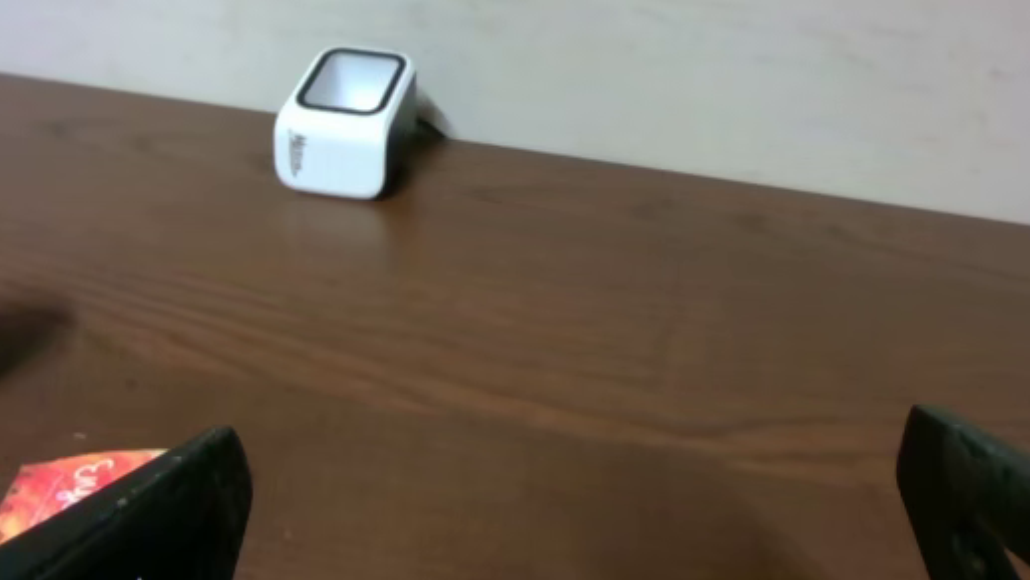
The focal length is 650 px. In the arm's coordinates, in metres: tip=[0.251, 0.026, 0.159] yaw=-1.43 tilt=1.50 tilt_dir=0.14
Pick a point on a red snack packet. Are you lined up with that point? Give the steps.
Red snack packet: at (54, 483)
Spot straight below the gripper: below the image
Offset right in the image ~ -0.177 m
Offset up in the image ~ 0.097 m
Image right, in the arm's axes = (cos(yaw), sin(yaw)) = (cos(-1.43), sin(-1.43)) = (0.140, -0.990)
Image up, in the arm's axes = (-sin(yaw), cos(yaw)) = (0.990, 0.140)
Move = offset right * image right + offset up * image up = -0.177 * (0.140, -0.990) + 0.097 * (0.990, 0.140) = (0.071, 0.189) m
New position = tip + move = (0.251, 0.026) + (0.071, 0.189) = (0.322, 0.215) m
Length of the move = sqrt(0.071**2 + 0.189**2) = 0.202 m
Lined up (within 0.02 m)? 0.202 >= 0.02, so no
